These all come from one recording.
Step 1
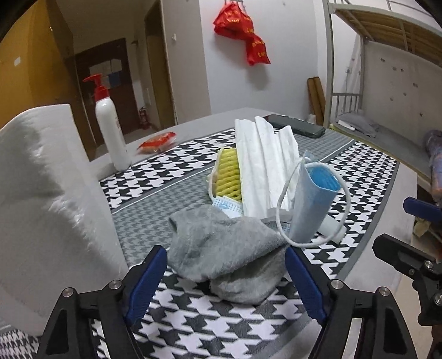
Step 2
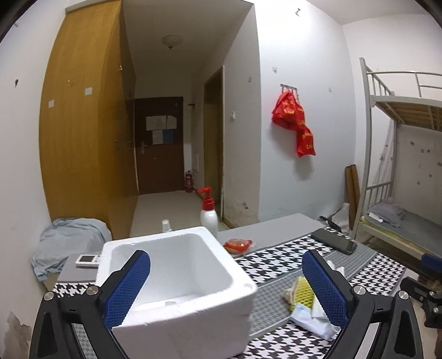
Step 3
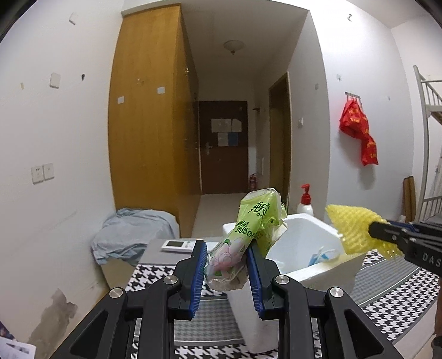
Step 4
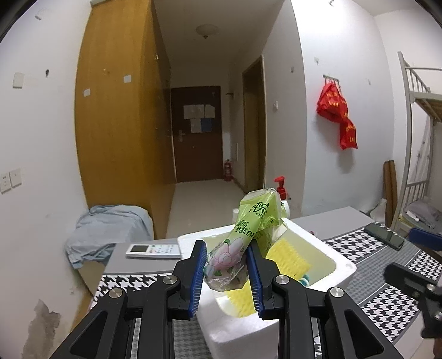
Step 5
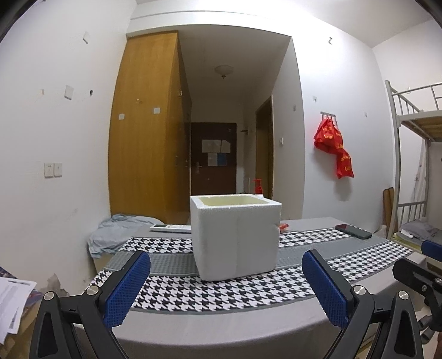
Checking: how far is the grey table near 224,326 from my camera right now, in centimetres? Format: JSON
{"value_cm": 21.1}
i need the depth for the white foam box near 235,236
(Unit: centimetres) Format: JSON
{"value_cm": 34.2}
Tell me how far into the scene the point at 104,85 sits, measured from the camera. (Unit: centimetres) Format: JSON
{"value_cm": 126.9}
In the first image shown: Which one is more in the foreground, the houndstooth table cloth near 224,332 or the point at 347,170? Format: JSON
{"value": "houndstooth table cloth near 224,332"}
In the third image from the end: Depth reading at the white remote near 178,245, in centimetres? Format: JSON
{"value_cm": 51.1}
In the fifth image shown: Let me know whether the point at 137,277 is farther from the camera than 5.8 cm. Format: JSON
{"value": true}
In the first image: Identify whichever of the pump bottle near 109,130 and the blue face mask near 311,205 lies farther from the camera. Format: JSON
{"value": "pump bottle"}
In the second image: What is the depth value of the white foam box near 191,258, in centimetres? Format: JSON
{"value_cm": 29.0}
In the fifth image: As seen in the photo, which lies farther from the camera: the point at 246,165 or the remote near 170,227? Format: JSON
{"value": "point at 246,165"}
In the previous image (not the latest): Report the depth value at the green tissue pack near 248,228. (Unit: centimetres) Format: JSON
{"value_cm": 10.8}
